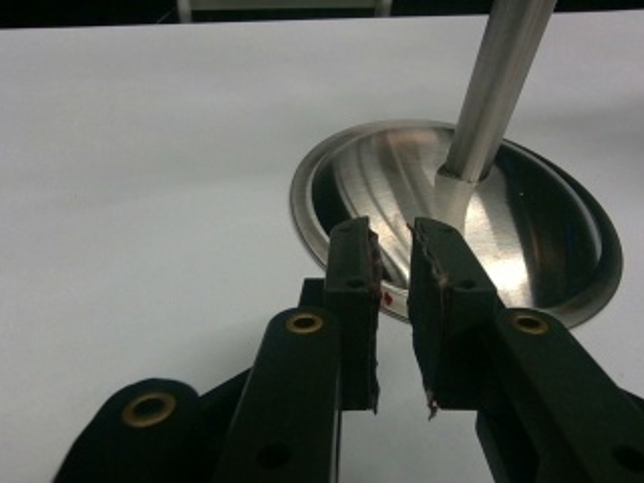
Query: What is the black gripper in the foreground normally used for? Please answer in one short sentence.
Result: It is normally used for grasping and holding objects.
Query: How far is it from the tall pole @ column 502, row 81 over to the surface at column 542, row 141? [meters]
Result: 0.119 metres
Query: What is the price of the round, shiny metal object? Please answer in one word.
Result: Unknown.
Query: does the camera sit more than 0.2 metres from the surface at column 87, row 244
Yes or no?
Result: No
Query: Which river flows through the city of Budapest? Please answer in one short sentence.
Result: The Danube flows through Budapest.
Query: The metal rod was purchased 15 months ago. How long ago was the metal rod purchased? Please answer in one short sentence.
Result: The metal rod was purchased 15 months ago.
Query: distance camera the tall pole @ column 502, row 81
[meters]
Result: 0.147 metres
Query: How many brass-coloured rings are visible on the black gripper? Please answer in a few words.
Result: Three brass-coloured rings.
